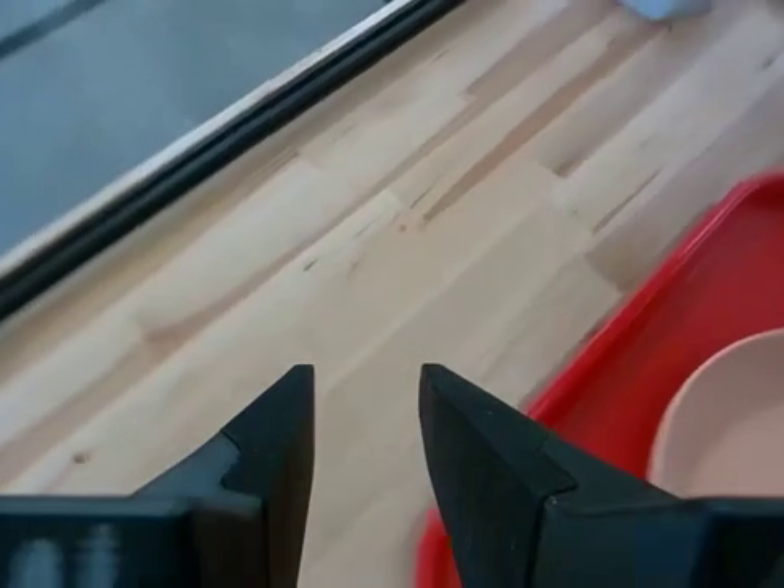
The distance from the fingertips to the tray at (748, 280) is 415 mm.
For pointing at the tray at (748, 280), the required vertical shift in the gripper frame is down.
